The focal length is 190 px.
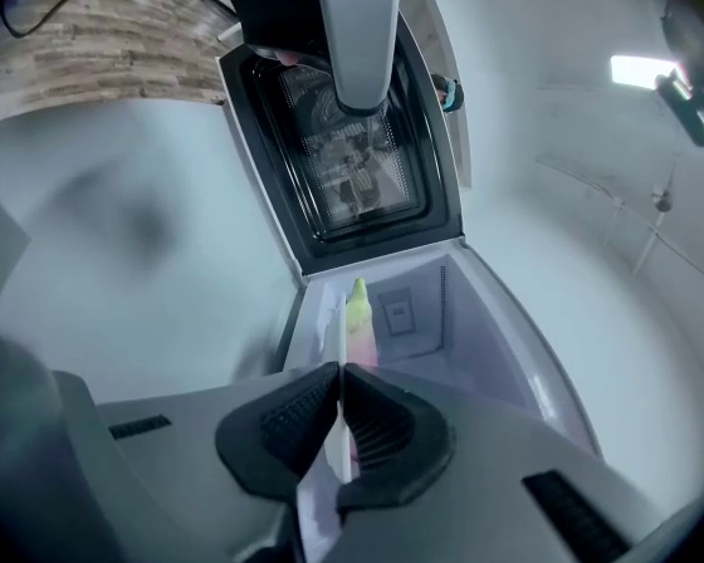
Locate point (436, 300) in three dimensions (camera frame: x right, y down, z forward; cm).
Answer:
(14.2, 3.3, 30.4)

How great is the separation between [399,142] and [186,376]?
0.31m

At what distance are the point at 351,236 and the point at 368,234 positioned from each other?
0.95 inches

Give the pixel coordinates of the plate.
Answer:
(333, 339)

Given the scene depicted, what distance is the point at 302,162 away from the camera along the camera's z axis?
0.703 ft

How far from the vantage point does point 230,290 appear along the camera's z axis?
0.16 metres

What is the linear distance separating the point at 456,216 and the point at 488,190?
278.1 centimetres

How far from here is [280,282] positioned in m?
0.25

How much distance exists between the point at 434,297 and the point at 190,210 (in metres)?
0.34

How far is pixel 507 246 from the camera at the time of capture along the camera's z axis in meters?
1.51

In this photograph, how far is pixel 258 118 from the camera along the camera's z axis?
177 mm

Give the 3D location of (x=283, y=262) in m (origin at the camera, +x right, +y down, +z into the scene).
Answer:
(-0.100, -0.028, 0.266)

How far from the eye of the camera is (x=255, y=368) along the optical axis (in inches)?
6.63

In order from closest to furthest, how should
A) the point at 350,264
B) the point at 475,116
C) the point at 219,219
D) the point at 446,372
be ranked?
the point at 219,219 < the point at 350,264 < the point at 446,372 < the point at 475,116

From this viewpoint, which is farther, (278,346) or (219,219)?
(278,346)

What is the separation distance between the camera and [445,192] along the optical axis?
208 millimetres

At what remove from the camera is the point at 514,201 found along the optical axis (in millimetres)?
1961

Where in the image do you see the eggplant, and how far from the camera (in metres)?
(358, 314), 0.163 metres

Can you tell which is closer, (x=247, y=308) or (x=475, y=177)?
(x=247, y=308)
